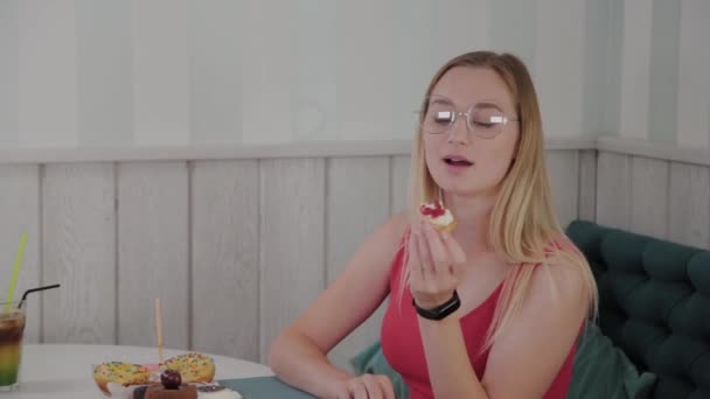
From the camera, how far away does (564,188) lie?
10.6ft

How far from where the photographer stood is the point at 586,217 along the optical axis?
3252 mm

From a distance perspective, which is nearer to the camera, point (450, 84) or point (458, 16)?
point (450, 84)

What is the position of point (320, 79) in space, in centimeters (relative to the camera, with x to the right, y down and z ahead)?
(-9, -31, 297)

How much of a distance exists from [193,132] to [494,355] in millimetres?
1132

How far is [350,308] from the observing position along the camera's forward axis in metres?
2.47

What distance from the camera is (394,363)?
7.50 ft

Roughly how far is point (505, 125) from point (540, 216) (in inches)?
7.3

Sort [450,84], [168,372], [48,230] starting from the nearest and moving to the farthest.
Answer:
1. [168,372]
2. [450,84]
3. [48,230]

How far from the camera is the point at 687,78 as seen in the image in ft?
8.96

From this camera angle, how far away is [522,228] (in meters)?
2.19

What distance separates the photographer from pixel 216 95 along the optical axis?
2.88 metres

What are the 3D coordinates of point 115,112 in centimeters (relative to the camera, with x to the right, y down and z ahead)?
(-58, -21, 281)

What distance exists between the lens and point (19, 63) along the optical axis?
2.72 meters

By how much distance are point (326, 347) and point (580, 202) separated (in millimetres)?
1098

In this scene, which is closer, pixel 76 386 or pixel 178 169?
pixel 76 386

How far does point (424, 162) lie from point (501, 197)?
0.58 feet

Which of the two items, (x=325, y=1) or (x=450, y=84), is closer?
(x=450, y=84)

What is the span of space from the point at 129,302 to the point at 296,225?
0.47 m

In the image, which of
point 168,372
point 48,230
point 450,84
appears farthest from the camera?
point 48,230

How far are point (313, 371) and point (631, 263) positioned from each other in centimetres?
91

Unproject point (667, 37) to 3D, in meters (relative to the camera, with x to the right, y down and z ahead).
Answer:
(0.77, -0.40, 2.85)

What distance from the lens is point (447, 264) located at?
184 centimetres
